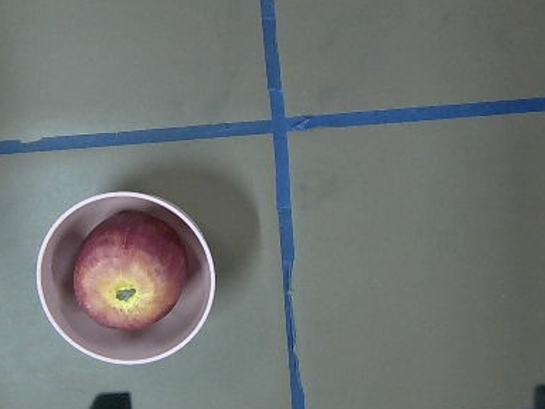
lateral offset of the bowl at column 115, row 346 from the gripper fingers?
Left 0.130 metres.

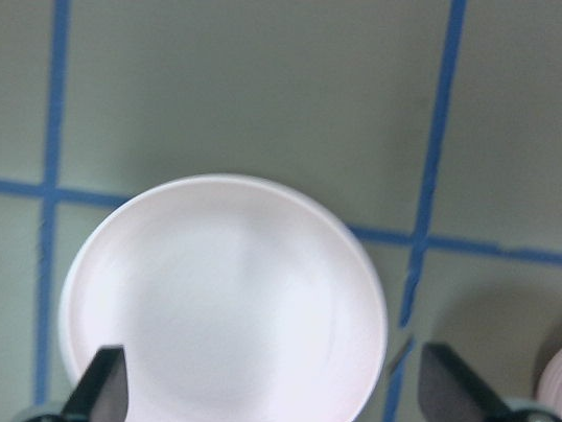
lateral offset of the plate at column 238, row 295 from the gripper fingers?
Left 0.014 metres.

